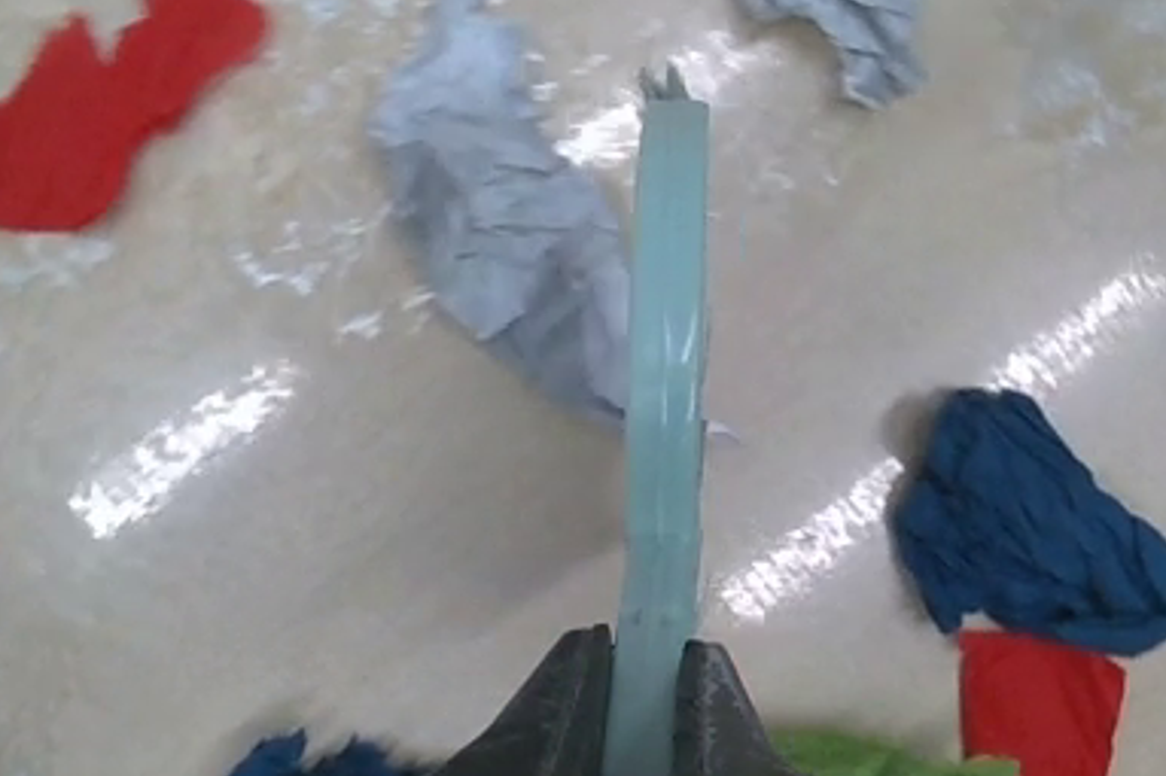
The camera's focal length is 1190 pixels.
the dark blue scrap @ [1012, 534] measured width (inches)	3.0
